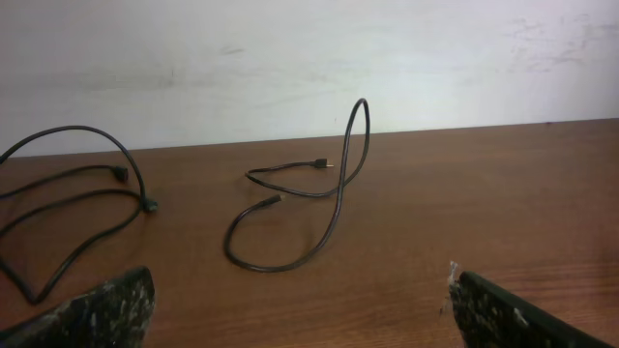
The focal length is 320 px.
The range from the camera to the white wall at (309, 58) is 56.4 cm.
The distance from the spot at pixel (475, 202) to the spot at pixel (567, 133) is 38.0 cm.
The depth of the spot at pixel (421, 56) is 58.6 cm.
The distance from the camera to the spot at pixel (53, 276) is 32.1 cm.
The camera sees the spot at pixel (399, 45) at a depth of 57.1 cm.
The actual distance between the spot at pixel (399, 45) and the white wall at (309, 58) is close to 16.6 cm.
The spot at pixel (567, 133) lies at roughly 63.2 cm from the camera.
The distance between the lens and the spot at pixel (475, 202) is 42.9 cm.
